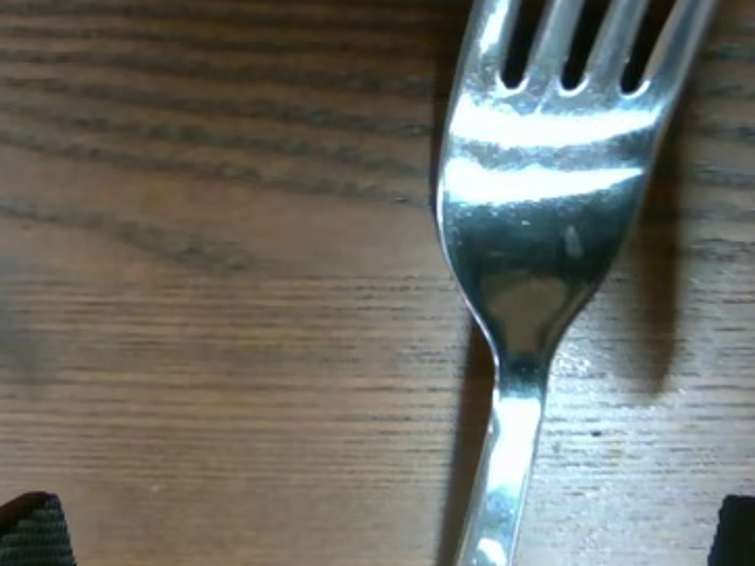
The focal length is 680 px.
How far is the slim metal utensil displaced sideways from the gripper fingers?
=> 0.8 inches right
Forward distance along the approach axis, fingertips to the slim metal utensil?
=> 0.3 inches
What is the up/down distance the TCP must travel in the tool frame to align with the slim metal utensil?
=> 2.0 inches up
